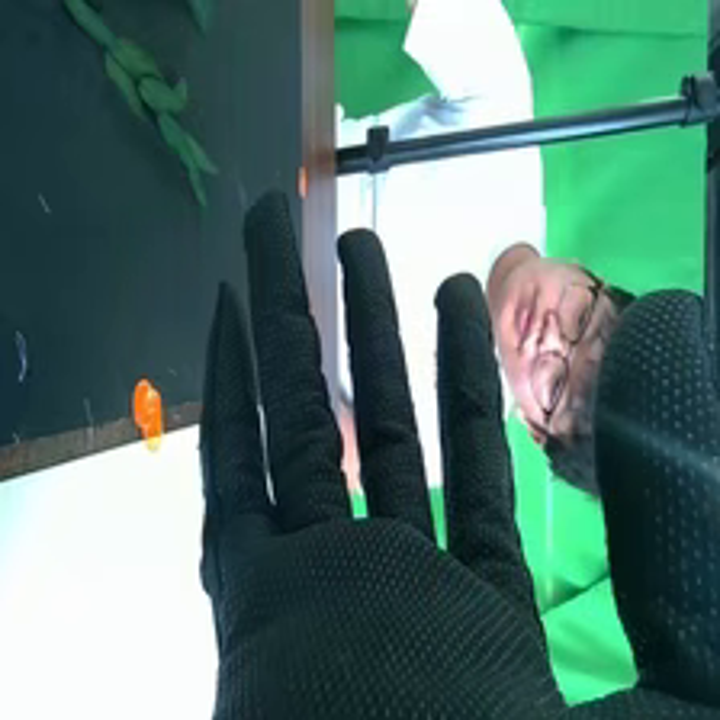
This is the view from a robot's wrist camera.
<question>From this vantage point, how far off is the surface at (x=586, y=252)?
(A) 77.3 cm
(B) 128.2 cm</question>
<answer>(B) 128.2 cm</answer>
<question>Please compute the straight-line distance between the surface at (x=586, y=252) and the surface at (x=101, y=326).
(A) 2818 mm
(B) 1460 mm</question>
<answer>(B) 1460 mm</answer>
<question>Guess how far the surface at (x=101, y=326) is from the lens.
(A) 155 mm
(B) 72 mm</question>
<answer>(A) 155 mm</answer>
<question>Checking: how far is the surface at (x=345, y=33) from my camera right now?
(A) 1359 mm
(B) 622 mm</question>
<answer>(A) 1359 mm</answer>
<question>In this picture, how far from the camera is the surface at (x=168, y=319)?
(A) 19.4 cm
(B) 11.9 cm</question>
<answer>(A) 19.4 cm</answer>
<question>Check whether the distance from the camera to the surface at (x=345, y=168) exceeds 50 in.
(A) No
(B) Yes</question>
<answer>(A) No</answer>
